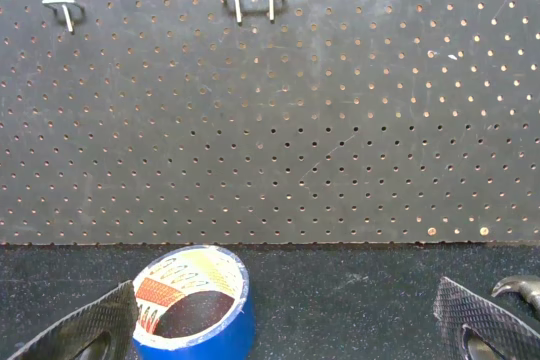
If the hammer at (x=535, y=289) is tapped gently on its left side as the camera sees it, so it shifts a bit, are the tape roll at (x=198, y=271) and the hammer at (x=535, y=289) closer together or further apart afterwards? further apart
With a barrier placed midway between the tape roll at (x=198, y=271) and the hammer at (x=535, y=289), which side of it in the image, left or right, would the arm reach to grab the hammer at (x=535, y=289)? right
